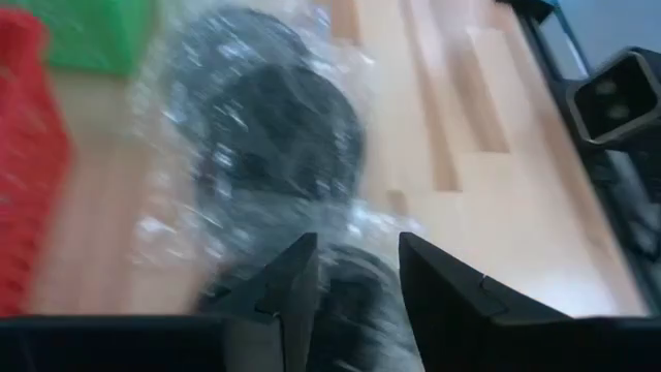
(1) To move the red basket at (33,135) farther from the frame's centre, would a right or left pan of the camera help?
Solution: Right.
(2) Which side edge of the image is the red basket at (33,135) close to, left or right?
Solution: Left.
(3) Rotate the picture 90 degrees clockwise: which edge, bottom or top, is the green basket at (99,27) now closer to?
Solution: Top.
(4) If the centre marker had to be moved to sit on the green basket at (99,27), should the marker go right or left?
Solution: Left.
